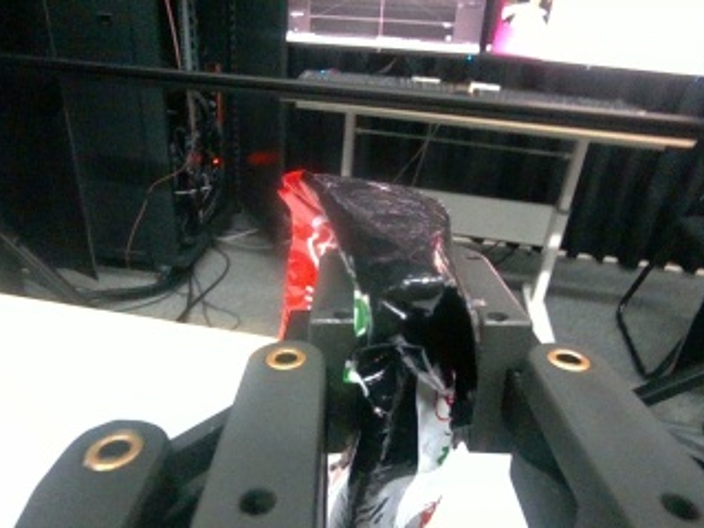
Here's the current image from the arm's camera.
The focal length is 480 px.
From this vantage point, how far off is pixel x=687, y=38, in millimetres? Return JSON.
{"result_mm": 1306}
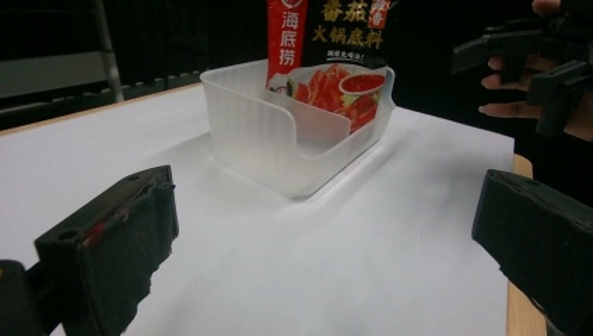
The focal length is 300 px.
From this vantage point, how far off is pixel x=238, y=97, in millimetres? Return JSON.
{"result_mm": 265}
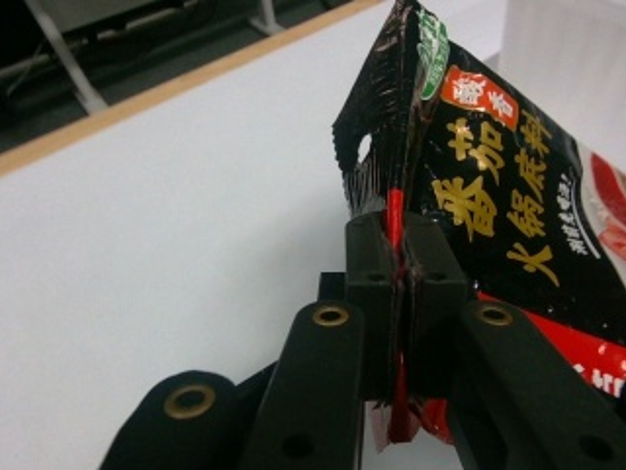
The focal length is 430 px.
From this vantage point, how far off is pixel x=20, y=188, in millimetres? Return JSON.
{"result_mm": 314}
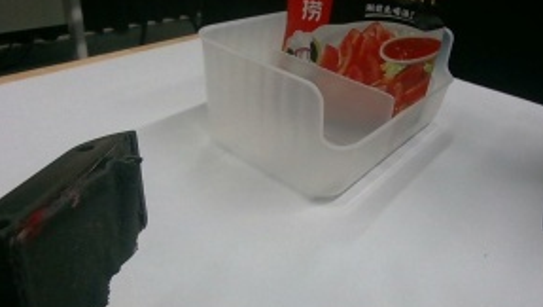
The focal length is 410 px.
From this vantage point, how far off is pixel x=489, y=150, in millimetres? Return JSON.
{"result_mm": 386}
